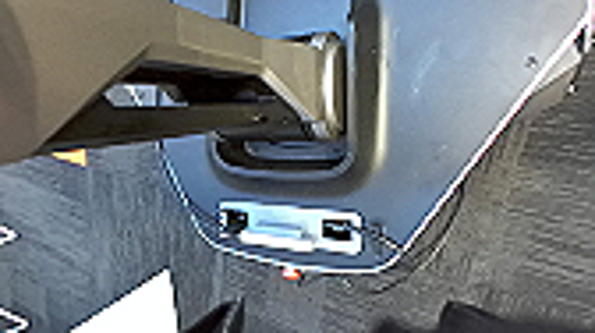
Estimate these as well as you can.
**Question:** what depth is pixel (430,26) at
(in meters)
**Answer:** roughly 0.345 m

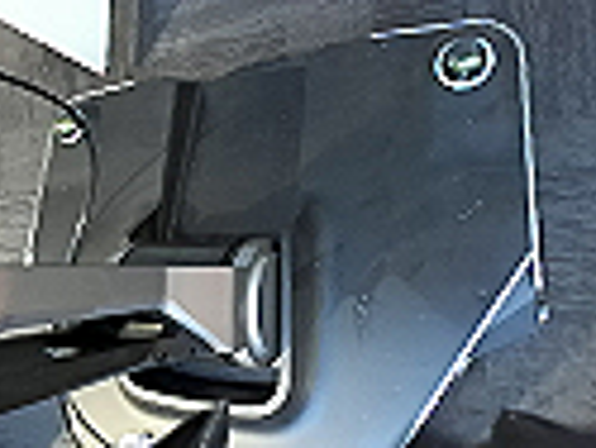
**Question:** what depth is pixel (159,126) at
(in meters)
**Answer:** roughly 0.556 m

